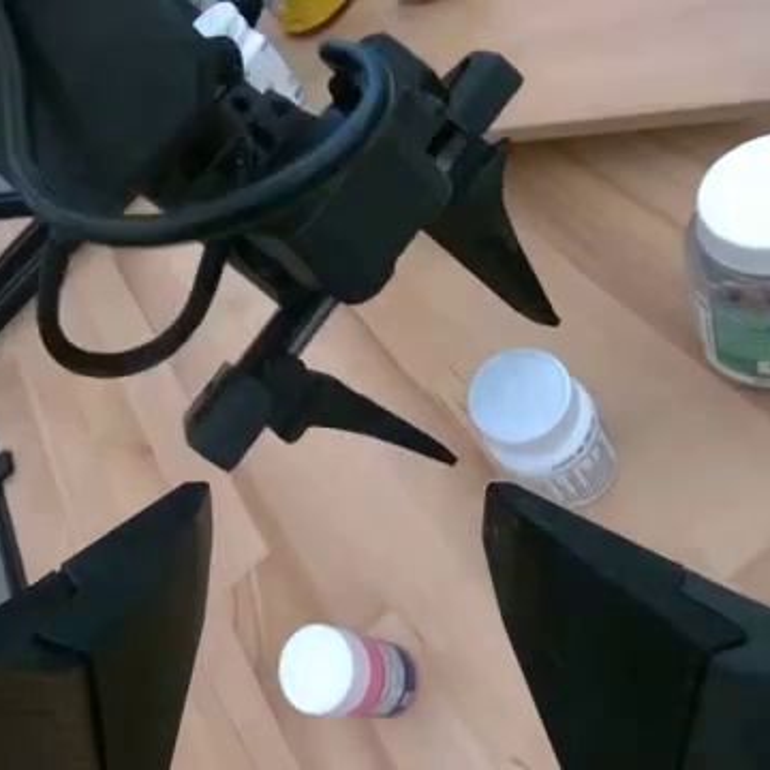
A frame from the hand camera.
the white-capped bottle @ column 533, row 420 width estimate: 49mm.
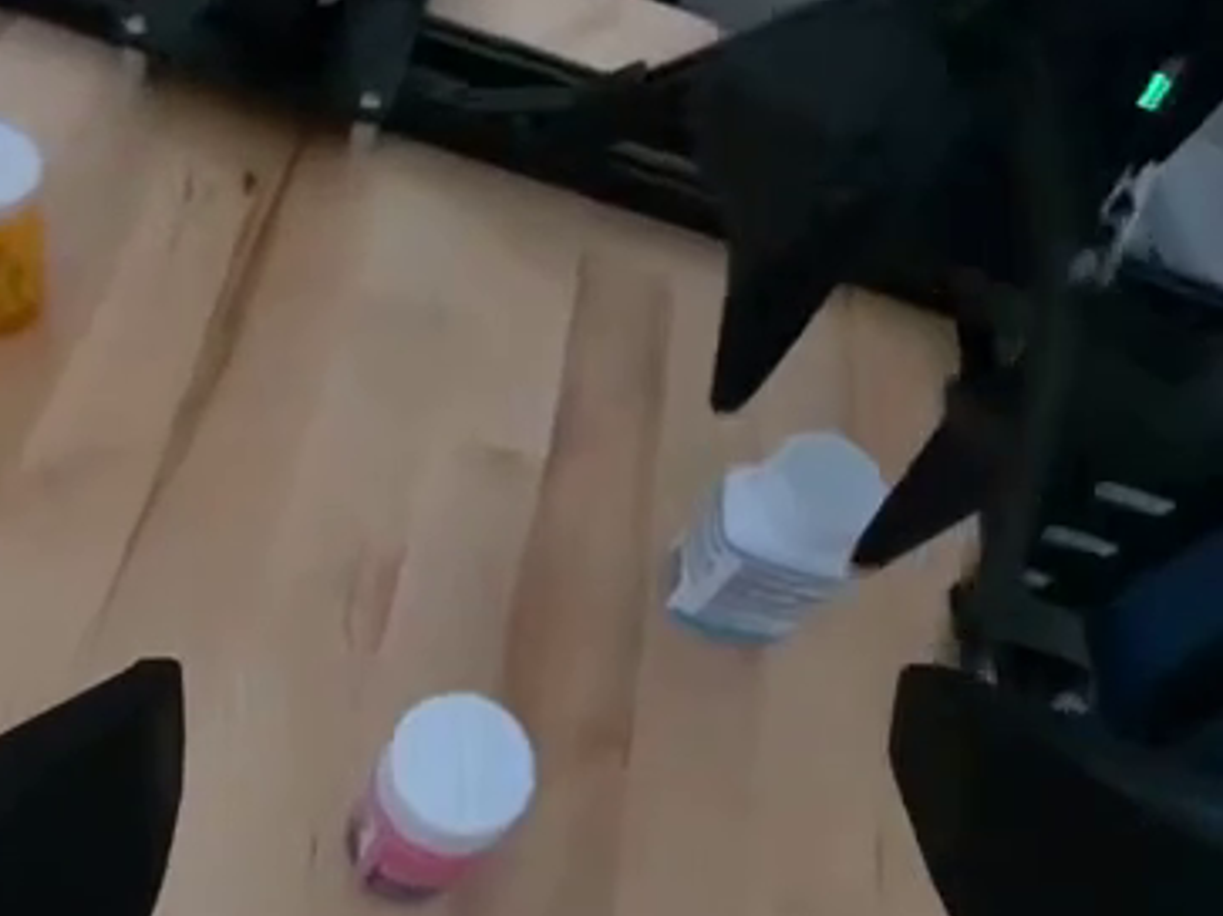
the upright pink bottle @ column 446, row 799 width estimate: 37mm.
